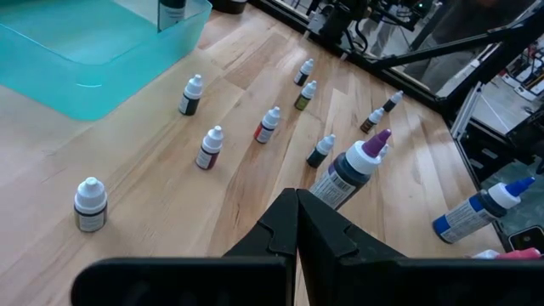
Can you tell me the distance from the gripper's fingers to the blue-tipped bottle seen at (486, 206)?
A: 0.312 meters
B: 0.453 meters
A
